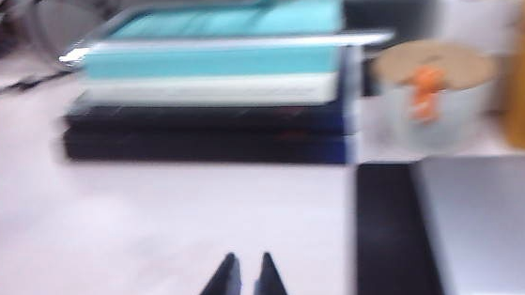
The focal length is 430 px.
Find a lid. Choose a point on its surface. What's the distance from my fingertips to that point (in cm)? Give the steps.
Where the fingertips would meet: at (253, 259), depth ≈ 9.6 cm
Lid: at (467, 69), depth ≈ 36.8 cm
Ahead = object depth − fingertip depth = 36.8 − 9.6 = 27.2 cm
Right of the fingertips ≈ 15.8 cm
Down from the fingertips ≈ -5.8 cm
Straight-line distance = √(ahead² + right² + down²) = √(27.2² + 15.8² + (-5.8)²) = 32.0 cm
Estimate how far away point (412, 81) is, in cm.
35.7
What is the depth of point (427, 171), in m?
0.341
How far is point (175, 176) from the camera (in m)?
0.402
